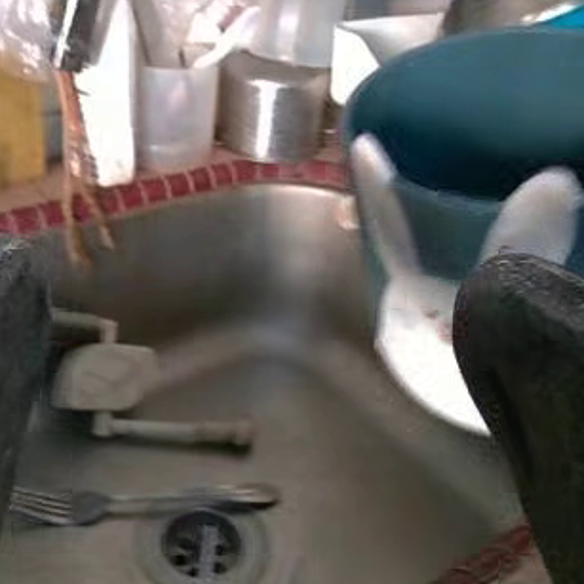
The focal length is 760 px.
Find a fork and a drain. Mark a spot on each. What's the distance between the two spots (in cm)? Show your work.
Fork: pixel (56, 508), depth ≈ 48.9 cm
Drain: pixel (166, 543), depth ≈ 47.8 cm
Difference in the image plane ≈ 7.3 cm
Depth difference = 48.9 − 47.8 = 1.1 cm
Straight-line distance = √(difference in the image plane² + depth difference²) = √(7.3² + 1.1²) = 7.4 cm
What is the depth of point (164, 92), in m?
0.547
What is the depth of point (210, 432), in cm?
54.8
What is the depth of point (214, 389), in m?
0.598
